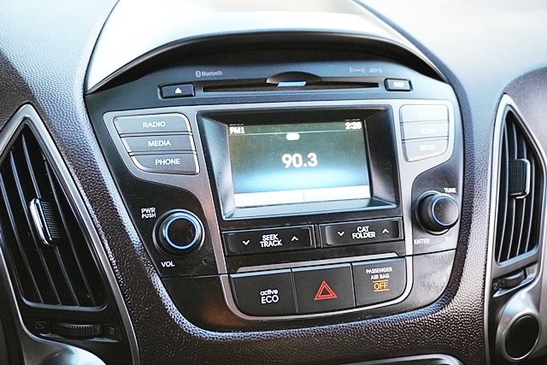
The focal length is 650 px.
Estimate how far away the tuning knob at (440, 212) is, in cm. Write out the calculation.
Opposite edges: (415, 212), (459, 212)
Real span ~ 3.0 cm
Span in the image = 459 - 415 = 44 px
Distance = focal length * real span / span in the image = 650 * 3.0 / 44 = 44.3 cm
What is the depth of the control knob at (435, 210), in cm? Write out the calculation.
Opposite edges: (416, 212), (459, 212)
Real span ~ 2.9 cm
Span in the image = 459 - 416 = 43 px
Distance = focal length * real span / span in the image = 650 * 2.9 / 43 = 43.8 cm
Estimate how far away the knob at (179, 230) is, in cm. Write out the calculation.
Opposite edges: (154, 234), (204, 234)
Real span ~ 3.0 cm
Span in the image = 204 - 154 = 50 px
Distance = focal length * real span / span in the image = 650 * 3.0 / 50 = 39.0 cm
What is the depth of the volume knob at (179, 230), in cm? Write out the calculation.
Opposite edges: (154, 232), (204, 232)
Real span ~ 3.0 cm
Span in the image = 204 - 154 = 50 px
Distance = focal length * real span / span in the image = 650 * 3.0 / 50 = 39.0 cm
